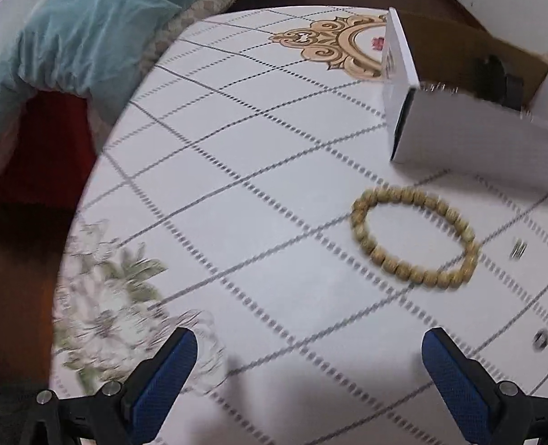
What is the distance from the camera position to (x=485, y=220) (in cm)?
15.2

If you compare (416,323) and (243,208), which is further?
(243,208)

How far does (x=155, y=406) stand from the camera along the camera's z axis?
0.07 m

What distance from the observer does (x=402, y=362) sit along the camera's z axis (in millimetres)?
128

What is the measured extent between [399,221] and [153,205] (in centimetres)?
17.5

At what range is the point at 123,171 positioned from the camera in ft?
0.73

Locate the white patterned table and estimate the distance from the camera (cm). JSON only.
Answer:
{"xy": [261, 212], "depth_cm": 18.0}

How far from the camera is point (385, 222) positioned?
163mm

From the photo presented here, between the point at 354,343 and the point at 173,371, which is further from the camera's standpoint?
the point at 354,343

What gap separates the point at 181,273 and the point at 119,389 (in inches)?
4.29

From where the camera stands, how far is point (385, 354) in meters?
0.13

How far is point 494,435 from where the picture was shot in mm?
35

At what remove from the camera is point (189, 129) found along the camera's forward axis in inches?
8.88

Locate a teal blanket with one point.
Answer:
(79, 33)

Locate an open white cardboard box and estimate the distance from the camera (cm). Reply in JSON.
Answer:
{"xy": [487, 142], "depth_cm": 13.2}

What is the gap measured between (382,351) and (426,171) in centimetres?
12.6

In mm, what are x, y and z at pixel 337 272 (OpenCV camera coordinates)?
(37, 29, 156)

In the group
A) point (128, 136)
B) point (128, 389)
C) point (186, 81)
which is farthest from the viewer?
point (186, 81)

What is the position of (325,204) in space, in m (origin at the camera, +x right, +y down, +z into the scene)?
(0.033, -0.012, 0.175)

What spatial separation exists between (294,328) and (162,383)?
0.09 m

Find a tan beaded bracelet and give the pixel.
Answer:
(414, 236)
